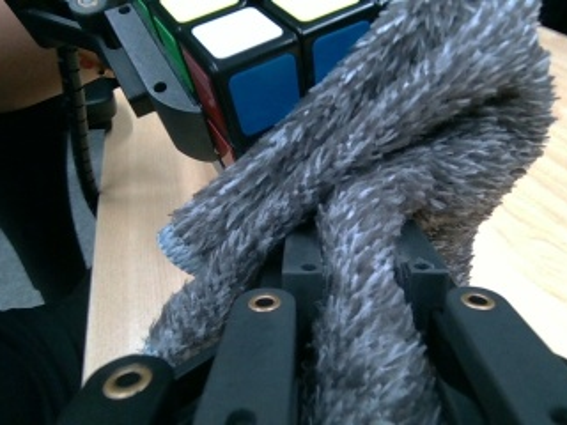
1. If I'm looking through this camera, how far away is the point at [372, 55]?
79 millimetres.
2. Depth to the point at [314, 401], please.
67 millimetres.
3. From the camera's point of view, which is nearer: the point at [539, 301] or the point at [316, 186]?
The point at [316, 186].
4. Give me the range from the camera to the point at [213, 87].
114 millimetres.
